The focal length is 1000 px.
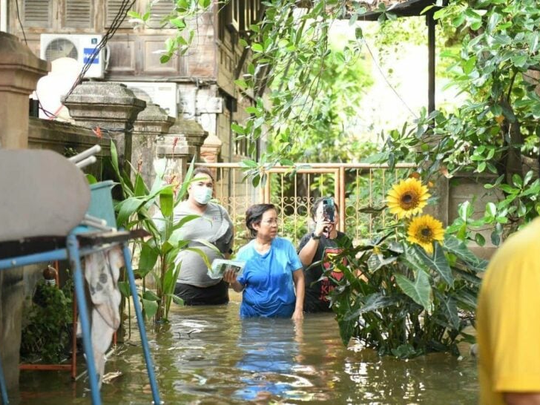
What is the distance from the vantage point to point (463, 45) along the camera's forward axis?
8279mm

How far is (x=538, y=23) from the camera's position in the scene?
7.63 meters

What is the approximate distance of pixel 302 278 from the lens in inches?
391

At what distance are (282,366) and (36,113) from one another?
345 centimetres

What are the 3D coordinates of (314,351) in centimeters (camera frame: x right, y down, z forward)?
(36, 123, 825)

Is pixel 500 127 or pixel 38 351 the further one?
pixel 500 127

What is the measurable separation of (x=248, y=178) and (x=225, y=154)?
49.0ft

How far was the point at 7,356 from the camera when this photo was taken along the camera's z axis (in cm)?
637

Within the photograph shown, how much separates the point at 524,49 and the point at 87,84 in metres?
4.17

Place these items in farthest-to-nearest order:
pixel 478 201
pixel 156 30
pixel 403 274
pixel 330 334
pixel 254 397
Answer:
pixel 156 30 > pixel 478 201 > pixel 330 334 > pixel 403 274 > pixel 254 397

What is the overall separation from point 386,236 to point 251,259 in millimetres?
2382

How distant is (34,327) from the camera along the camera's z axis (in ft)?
23.1

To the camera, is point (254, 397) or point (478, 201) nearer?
point (254, 397)

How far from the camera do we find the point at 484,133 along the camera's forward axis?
352 inches

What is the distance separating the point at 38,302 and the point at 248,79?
9.12ft

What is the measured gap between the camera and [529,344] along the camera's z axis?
243 cm

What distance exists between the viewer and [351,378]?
23.2 feet

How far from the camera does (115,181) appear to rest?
9090mm

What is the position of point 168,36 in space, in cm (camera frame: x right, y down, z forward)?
(-210, -341, 2055)

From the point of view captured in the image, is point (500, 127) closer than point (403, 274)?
No

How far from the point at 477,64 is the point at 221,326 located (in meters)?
3.54

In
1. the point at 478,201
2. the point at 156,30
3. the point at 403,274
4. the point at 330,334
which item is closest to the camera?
the point at 403,274

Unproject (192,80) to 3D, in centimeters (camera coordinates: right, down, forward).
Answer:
(-163, -256, 2099)
